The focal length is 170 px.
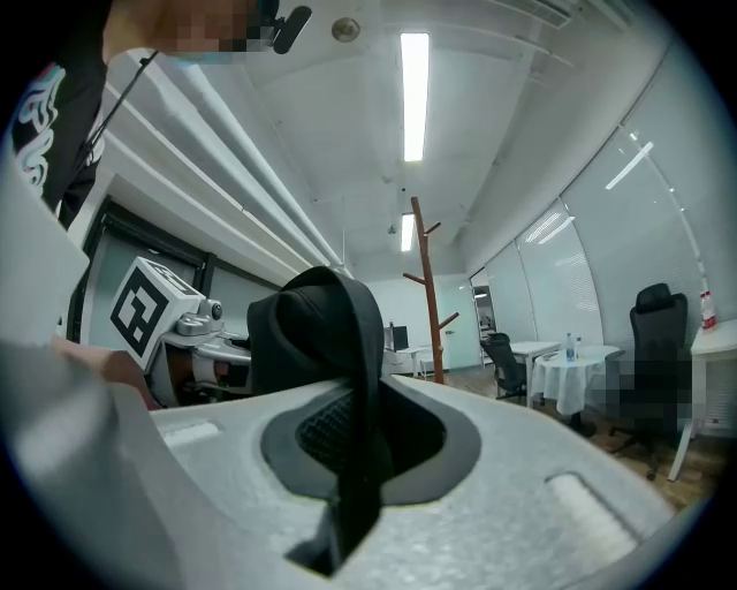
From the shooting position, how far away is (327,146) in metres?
1.79

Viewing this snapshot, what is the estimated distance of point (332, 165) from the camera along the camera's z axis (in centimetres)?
207.4

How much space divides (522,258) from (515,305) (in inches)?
32.89

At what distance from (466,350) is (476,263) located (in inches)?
87.88

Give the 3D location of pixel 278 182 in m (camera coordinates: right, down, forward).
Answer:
(-0.606, -0.720, 0.950)

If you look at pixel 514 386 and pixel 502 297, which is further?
pixel 502 297

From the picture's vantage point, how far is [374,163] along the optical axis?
211.1 cm

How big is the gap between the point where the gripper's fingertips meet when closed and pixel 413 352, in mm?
3592

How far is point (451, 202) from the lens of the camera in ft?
9.93

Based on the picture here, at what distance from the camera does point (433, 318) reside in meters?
0.63

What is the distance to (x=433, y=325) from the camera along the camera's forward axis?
2.047 ft

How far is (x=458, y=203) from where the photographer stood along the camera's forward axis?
305.7cm

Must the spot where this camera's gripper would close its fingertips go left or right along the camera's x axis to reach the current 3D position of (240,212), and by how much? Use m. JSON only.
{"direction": "left", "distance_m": 1.062}

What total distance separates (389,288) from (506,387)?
3.41m

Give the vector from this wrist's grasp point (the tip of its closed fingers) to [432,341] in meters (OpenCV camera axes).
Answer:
(0.241, 0.134, 0.515)

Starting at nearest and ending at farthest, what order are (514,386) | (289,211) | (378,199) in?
(289,211), (514,386), (378,199)

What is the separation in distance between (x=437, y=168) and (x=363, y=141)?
4.067ft

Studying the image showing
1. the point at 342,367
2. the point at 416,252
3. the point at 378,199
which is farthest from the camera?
the point at 416,252

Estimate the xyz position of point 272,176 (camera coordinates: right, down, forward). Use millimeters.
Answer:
(-613, -722, 883)

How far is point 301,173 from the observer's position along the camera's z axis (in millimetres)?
2130

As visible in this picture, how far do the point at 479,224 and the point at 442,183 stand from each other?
143.2 centimetres

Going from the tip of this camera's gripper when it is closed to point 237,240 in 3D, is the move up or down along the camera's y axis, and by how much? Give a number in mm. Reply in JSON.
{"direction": "up", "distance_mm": 501}

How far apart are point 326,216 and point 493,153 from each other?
3010 mm

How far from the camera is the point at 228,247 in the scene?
118.8 cm

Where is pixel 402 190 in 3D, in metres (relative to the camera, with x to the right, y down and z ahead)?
(0.553, -1.751, 2.717)

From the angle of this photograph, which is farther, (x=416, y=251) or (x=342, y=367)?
(x=416, y=251)

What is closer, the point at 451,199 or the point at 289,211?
the point at 289,211
